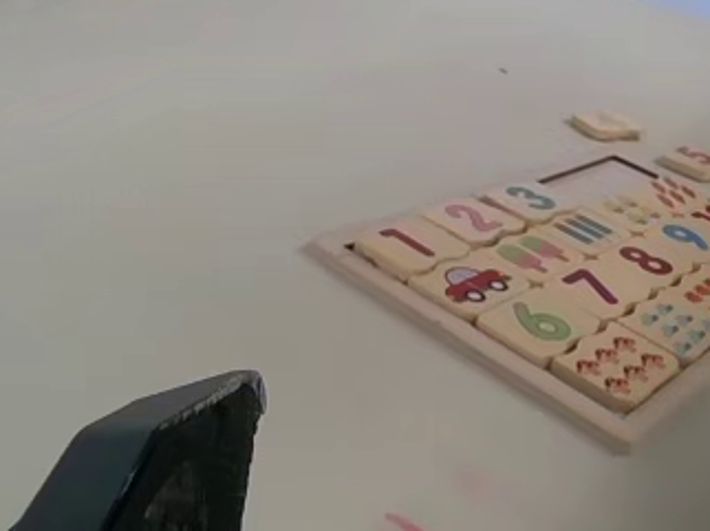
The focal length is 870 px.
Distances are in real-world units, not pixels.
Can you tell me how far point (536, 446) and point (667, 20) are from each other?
0.62 meters

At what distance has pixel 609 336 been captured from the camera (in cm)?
26.8

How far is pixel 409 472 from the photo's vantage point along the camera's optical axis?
20.8 cm

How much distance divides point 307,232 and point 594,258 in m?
0.10

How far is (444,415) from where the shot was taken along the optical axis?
22.8 centimetres

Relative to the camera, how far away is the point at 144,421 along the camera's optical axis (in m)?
0.08

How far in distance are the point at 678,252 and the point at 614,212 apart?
0.04 meters

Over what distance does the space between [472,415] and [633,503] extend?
0.05 meters

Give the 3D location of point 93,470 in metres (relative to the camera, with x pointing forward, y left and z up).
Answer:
(0.072, 0.021, -0.016)

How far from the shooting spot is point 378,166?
0.36 m

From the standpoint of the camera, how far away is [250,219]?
0.31 m

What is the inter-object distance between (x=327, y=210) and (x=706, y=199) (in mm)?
183

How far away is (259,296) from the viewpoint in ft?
0.87

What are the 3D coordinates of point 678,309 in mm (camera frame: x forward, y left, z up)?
(289, -112, -15)

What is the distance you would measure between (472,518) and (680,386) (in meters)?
0.09

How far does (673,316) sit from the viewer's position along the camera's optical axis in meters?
0.28

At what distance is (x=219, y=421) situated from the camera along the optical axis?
0.09m

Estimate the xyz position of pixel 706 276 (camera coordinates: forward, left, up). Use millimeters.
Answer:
(316, -133, -4)
